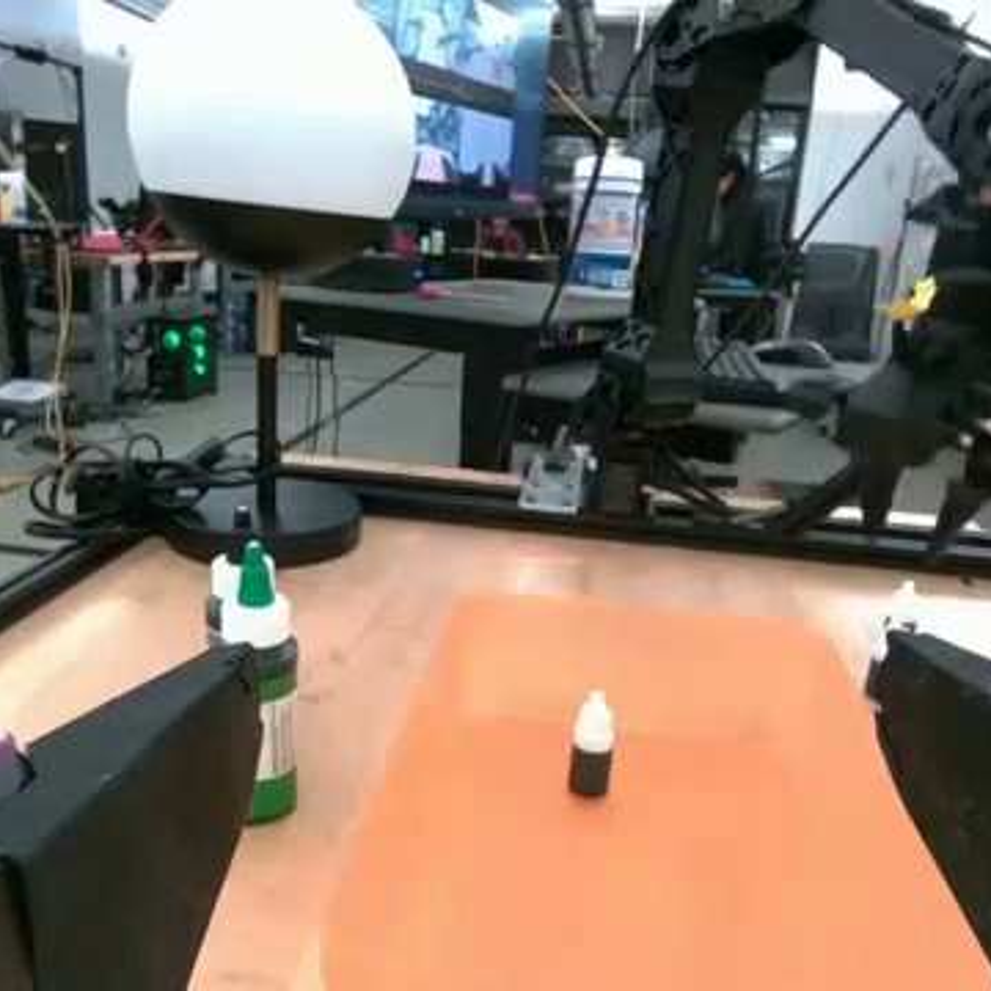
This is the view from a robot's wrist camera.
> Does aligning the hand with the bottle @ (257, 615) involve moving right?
no
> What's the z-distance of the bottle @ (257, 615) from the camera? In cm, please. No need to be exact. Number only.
36
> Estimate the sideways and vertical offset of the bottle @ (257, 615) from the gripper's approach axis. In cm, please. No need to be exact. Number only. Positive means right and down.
-10, 11
